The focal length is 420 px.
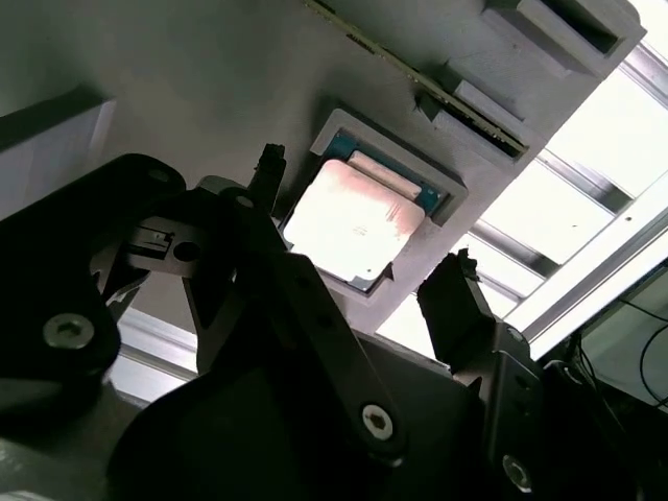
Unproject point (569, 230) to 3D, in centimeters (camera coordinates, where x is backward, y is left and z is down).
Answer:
(-18.0, -10.4, -0.8)

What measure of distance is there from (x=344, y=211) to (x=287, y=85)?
4.8 cm

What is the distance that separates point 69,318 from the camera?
0.200ft

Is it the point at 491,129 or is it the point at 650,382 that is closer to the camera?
the point at 491,129

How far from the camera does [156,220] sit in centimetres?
9.2

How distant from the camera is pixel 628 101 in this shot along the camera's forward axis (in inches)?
5.92

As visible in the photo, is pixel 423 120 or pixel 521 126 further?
pixel 423 120

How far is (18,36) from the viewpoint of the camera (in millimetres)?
137

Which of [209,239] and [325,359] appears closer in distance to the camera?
[325,359]

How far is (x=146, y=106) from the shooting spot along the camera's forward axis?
148mm

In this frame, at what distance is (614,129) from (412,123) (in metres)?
0.079

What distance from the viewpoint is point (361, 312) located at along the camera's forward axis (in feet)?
0.650

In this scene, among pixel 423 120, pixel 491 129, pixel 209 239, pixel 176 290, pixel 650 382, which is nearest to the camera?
pixel 209 239

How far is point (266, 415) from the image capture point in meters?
0.065

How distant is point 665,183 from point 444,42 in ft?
0.368

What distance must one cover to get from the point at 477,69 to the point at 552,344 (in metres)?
0.151

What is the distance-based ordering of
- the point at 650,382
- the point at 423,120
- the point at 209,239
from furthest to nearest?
the point at 650,382 > the point at 423,120 > the point at 209,239

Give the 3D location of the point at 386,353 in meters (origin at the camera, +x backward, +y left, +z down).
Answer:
(-0.086, -0.011, 0.022)

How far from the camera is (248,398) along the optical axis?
66 mm

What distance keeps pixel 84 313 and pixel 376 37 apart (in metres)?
0.119

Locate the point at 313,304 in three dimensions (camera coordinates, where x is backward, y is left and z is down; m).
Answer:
(-0.082, 0.004, 0.011)

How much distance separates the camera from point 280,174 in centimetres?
13.4
